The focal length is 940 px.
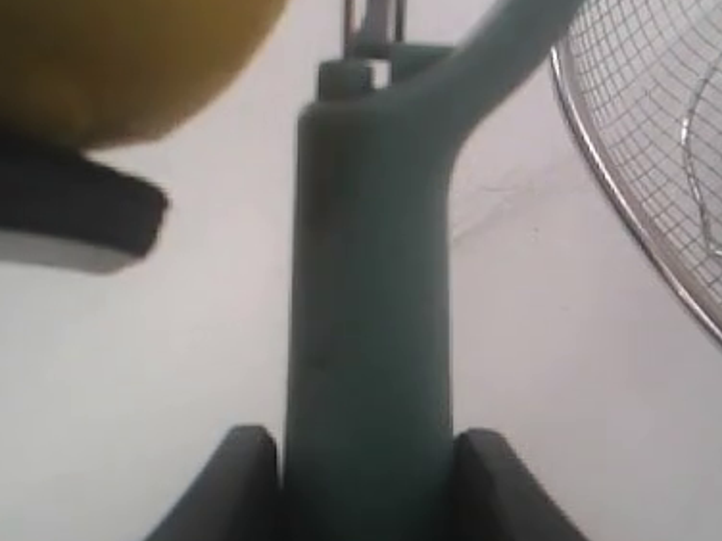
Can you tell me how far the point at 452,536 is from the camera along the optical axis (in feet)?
0.350

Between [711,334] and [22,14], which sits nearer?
[22,14]

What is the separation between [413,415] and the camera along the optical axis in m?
0.104

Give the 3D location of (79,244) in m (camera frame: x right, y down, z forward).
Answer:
(-0.024, -0.002, 0.082)

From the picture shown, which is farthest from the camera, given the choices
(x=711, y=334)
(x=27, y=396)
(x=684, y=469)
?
(x=27, y=396)

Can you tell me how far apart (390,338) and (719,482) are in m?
0.205

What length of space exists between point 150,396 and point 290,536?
7.99 inches

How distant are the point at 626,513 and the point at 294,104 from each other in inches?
6.91

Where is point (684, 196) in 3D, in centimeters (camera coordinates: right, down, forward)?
(10.4, -2.4, 30.5)

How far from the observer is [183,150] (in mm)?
334

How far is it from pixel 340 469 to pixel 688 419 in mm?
207

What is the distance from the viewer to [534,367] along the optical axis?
11.51 inches

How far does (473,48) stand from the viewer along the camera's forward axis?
0.361ft

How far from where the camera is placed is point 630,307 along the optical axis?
29.8 centimetres

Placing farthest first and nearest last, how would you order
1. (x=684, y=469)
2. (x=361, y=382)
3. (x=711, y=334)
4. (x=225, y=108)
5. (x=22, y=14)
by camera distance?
(x=225, y=108) > (x=684, y=469) > (x=711, y=334) > (x=361, y=382) > (x=22, y=14)

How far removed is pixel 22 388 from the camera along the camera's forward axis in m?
0.303

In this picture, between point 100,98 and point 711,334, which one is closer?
point 100,98

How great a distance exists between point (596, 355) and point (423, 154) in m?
0.200

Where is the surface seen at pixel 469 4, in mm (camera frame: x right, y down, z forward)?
(40, -99, 351)

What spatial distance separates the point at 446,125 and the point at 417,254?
15 mm

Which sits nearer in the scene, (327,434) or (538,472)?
(327,434)

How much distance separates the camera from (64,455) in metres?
0.293

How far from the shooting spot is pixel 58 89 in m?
0.079
